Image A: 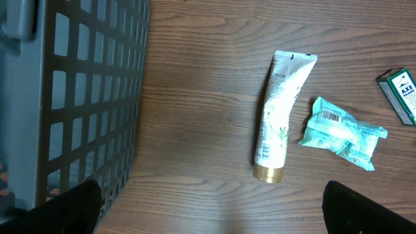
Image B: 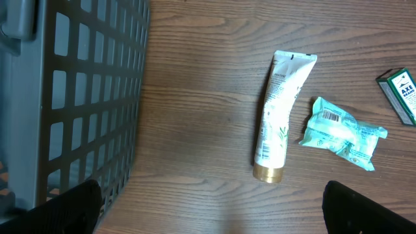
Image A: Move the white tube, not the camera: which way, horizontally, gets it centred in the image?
Left
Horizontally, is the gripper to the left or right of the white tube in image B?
Left
